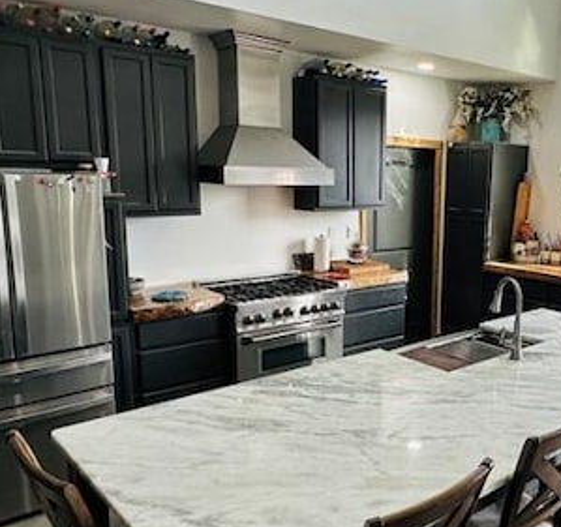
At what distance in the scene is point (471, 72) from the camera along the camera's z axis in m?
5.34

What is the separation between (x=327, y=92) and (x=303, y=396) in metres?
3.03

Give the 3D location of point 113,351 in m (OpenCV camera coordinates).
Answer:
(-0.92, 0.52, 3.78)

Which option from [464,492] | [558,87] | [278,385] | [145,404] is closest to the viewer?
[464,492]

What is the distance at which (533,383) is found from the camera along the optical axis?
2.41 meters

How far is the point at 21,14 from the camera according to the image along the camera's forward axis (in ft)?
12.0

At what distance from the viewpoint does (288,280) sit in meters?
4.89

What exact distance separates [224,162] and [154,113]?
0.50 metres

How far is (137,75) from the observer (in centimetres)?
399

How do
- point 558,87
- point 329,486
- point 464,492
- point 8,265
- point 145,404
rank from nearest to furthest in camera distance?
1. point 464,492
2. point 329,486
3. point 8,265
4. point 145,404
5. point 558,87

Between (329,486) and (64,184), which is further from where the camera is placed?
(64,184)

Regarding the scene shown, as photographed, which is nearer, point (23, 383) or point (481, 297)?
point (23, 383)

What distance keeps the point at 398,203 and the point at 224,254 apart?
1.91 metres

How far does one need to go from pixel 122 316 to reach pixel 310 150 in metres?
1.94

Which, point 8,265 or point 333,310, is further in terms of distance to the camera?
point 333,310

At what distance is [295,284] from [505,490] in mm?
2961

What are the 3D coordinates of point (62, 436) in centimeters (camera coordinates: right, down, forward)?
(-68, 57, 217)

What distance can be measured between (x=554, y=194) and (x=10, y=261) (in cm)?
464

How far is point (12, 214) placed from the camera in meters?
3.20

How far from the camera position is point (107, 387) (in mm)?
3595

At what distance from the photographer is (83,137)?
12.6 feet

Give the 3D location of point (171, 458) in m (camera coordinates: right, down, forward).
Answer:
(-0.31, 0.60, 1.94)

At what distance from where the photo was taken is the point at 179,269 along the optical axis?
15.2 ft
